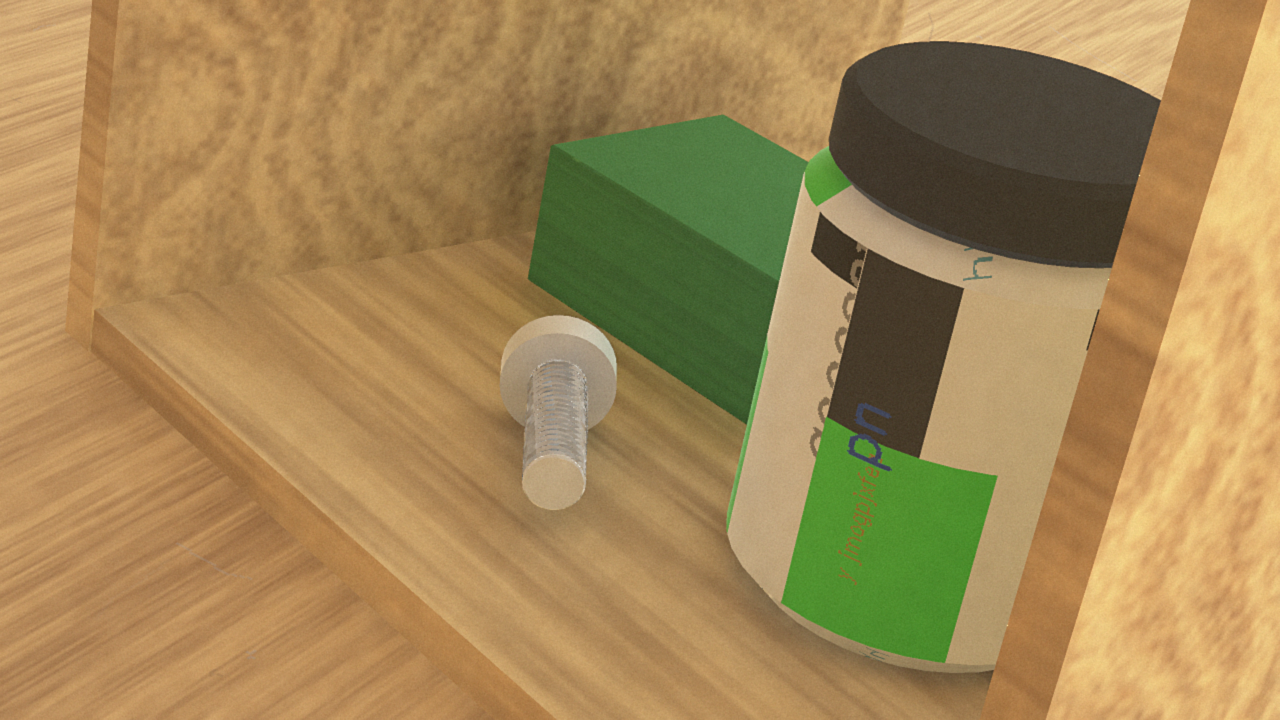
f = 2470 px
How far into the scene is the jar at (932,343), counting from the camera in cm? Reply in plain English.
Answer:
40.3 cm.
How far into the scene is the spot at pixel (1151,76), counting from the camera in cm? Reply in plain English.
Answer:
78.5 cm.
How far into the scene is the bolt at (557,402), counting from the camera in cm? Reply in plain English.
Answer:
46.4 cm.
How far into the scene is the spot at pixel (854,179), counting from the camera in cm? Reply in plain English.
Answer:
41.0 cm.
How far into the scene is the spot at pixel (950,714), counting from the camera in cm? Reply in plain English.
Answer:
42.5 cm.
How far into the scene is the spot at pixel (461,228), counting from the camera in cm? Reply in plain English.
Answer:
55.7 cm.
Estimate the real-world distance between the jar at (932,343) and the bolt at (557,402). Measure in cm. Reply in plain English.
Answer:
Estimated: 8.9 cm.
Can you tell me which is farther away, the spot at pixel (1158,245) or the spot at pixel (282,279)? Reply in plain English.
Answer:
It would be the spot at pixel (282,279).
